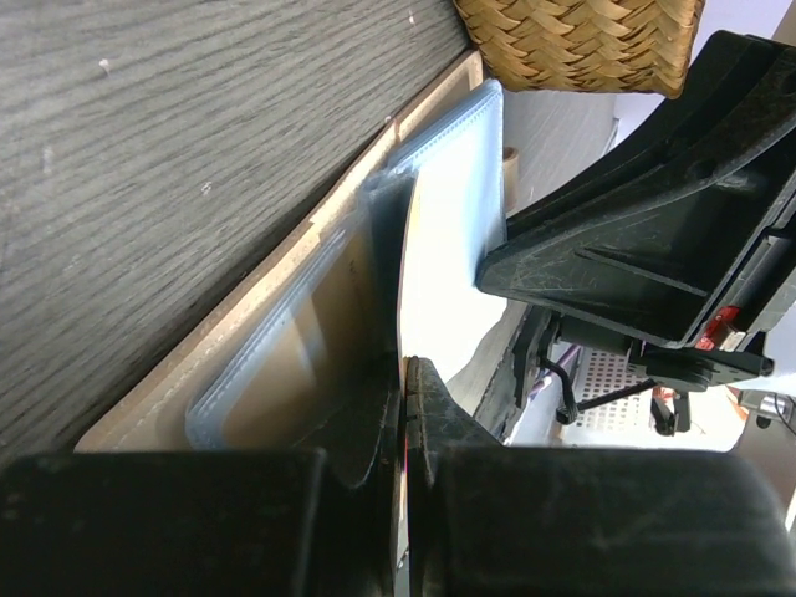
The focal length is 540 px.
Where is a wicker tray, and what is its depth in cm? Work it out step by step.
Location: (559, 44)
Edges: (480, 49), (690, 49)
Size in the image = 690 - 480 = 210 px
Real size ≈ 5.8 cm
Depth = focal length × real size / size in the image = 540 × 5.8 / 210 = 14.9 cm
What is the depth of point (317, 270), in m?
0.118
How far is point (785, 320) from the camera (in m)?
0.376
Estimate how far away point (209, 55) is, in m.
0.081
